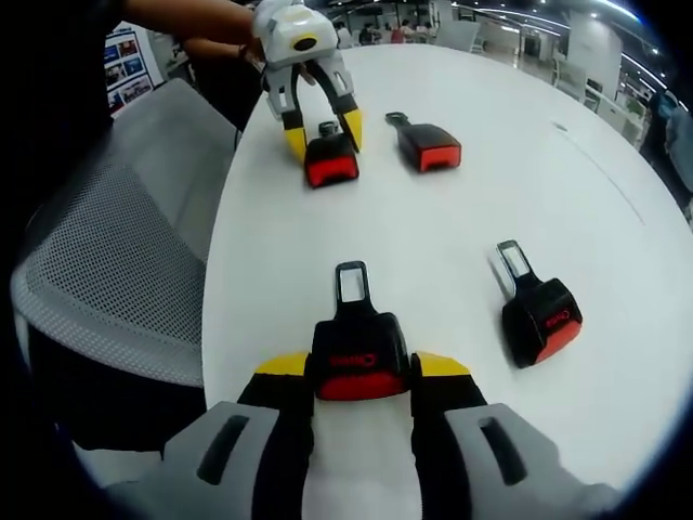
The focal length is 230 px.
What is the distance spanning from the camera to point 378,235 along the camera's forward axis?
175 mm

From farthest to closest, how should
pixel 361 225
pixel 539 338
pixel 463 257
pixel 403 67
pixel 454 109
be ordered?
1. pixel 403 67
2. pixel 454 109
3. pixel 361 225
4. pixel 463 257
5. pixel 539 338

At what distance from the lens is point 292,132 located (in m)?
0.216

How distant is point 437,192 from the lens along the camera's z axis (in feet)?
0.635

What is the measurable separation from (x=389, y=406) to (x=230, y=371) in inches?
4.29

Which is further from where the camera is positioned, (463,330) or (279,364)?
(463,330)

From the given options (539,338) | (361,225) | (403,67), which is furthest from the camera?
(403,67)

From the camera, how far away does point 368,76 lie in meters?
0.482

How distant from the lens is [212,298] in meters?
0.166

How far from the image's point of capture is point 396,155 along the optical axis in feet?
0.769

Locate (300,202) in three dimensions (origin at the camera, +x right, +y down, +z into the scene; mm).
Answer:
(-51, -52, 212)

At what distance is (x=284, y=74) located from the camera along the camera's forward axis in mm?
185

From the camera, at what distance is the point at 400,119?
0.892ft

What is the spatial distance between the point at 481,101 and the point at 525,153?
8.19 inches

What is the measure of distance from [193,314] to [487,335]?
0.252 m

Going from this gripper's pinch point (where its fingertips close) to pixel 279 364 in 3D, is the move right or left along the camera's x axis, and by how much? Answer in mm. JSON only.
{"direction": "left", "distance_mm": 36}

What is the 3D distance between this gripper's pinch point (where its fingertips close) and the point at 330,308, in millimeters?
41

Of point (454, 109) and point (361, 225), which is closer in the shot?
point (361, 225)

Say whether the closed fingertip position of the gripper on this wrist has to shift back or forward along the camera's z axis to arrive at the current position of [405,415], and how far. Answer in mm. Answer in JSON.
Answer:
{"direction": "back", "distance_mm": 22}

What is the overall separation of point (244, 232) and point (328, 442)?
0.190 m

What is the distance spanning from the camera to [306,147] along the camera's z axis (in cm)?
22.1

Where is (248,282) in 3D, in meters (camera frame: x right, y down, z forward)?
(-0.084, 0.020, 0.170)

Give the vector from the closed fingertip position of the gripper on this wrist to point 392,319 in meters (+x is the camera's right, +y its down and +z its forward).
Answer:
(0.018, -0.026, 0.001)

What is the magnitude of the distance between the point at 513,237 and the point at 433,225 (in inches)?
2.79

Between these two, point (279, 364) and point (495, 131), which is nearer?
point (279, 364)

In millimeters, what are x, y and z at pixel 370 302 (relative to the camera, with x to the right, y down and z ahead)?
(11, 29, 140)

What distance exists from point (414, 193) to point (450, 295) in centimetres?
10.0
